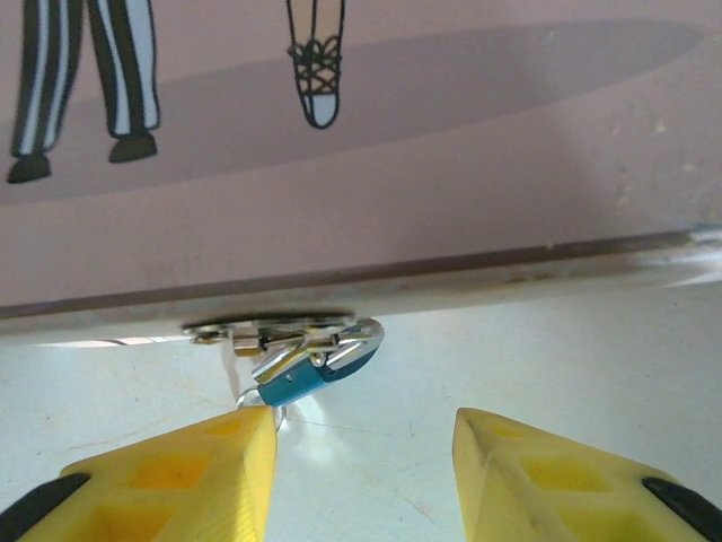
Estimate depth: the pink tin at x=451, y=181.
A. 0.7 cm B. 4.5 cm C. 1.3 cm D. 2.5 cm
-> B
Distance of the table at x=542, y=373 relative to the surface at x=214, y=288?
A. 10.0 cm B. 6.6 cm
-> A
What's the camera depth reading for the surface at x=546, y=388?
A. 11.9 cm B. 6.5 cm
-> A
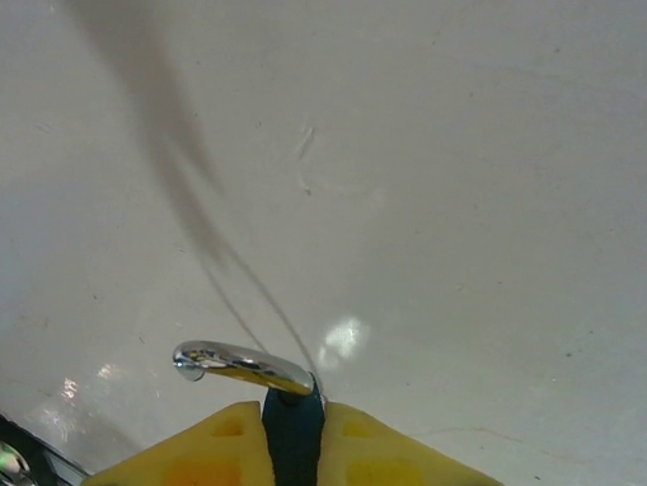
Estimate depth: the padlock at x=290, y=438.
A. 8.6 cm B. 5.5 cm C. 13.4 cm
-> A
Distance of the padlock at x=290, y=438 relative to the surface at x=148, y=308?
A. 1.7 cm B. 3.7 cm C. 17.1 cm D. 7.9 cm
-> D
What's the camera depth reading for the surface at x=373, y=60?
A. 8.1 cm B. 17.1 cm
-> A
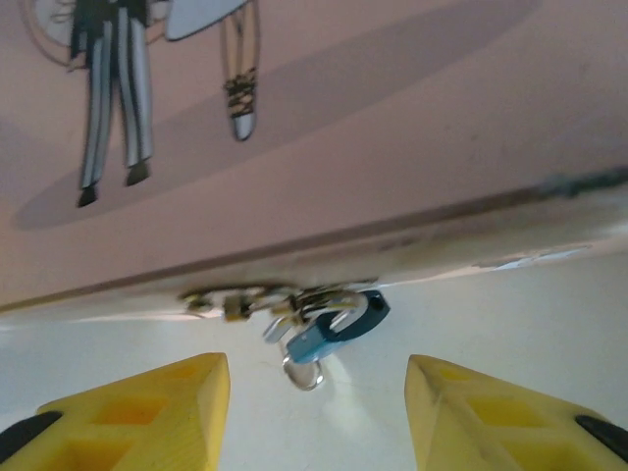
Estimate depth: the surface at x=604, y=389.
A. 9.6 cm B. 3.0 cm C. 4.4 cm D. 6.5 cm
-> A
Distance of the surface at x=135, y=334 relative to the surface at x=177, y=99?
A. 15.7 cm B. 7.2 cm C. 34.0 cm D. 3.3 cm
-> A
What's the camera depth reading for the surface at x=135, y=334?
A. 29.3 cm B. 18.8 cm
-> B
